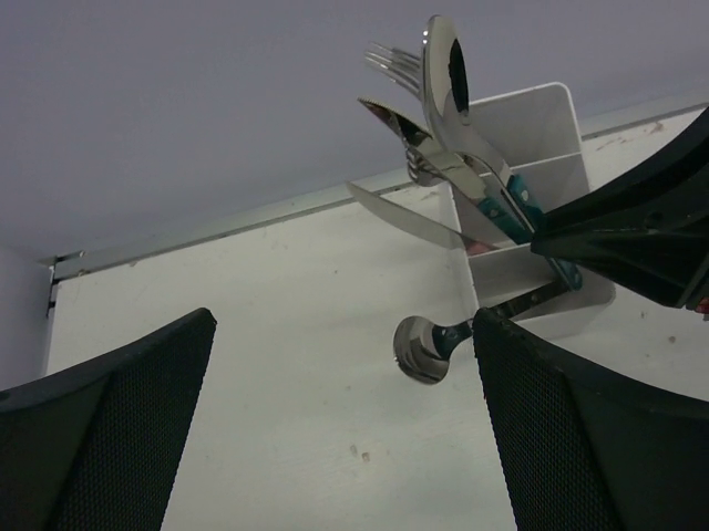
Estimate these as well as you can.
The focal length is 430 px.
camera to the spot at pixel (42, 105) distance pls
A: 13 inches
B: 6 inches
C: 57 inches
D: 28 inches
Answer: A
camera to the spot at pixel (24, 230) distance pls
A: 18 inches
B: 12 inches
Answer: A
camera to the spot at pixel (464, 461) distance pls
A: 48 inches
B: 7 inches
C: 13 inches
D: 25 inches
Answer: C
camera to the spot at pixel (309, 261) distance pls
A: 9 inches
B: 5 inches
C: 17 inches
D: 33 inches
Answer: C
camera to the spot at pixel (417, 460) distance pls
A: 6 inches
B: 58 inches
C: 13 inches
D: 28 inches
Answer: C
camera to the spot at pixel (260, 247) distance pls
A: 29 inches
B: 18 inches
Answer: B
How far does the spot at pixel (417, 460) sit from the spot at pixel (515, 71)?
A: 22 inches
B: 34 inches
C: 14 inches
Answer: C
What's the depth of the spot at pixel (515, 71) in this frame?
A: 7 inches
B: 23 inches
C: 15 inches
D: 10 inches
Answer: C
